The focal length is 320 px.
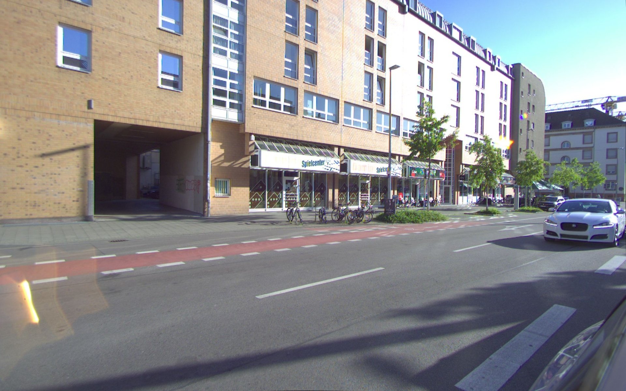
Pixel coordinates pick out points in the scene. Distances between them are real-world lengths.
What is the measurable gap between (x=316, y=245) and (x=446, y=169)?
111 ft

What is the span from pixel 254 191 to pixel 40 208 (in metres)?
10.4

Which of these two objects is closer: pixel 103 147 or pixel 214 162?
pixel 214 162

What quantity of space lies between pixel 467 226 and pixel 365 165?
10466mm

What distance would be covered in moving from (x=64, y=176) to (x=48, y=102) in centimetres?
289

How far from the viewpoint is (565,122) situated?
70.8 m

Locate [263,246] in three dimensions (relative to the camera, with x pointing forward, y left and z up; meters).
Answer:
(9.25, 1.28, -1.50)

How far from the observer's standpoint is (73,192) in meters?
13.6

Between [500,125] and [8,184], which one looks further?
[500,125]

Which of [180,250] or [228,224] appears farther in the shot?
[228,224]

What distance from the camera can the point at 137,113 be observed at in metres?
15.2

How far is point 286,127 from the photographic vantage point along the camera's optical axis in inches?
816

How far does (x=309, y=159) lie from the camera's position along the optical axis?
2135 centimetres

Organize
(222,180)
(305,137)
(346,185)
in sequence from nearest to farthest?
(222,180)
(305,137)
(346,185)

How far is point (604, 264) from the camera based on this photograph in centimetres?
689

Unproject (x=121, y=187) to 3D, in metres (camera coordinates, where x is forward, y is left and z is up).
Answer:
(29.32, 16.97, 0.40)

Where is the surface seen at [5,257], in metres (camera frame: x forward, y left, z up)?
(7.42, 6.96, -1.45)

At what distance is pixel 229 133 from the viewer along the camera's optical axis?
62.1 feet

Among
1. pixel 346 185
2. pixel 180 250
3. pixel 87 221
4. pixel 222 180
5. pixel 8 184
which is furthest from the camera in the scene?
pixel 346 185

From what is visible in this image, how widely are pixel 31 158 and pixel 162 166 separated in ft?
34.0

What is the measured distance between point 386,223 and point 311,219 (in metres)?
4.00

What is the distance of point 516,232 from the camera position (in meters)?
13.0

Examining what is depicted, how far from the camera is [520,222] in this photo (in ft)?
59.3
